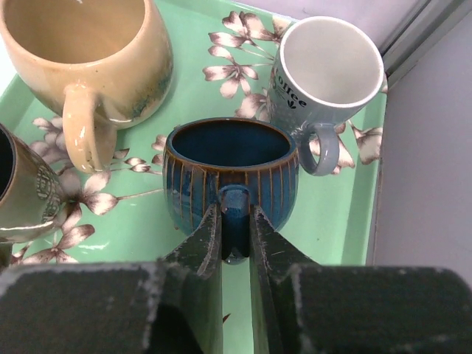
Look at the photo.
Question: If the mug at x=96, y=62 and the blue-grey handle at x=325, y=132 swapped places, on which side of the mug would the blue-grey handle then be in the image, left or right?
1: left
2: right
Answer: 1

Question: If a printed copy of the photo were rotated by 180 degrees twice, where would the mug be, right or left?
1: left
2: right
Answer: 1

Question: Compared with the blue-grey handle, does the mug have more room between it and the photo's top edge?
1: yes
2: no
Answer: 2

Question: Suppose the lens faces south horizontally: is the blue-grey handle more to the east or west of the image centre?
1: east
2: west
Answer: 2

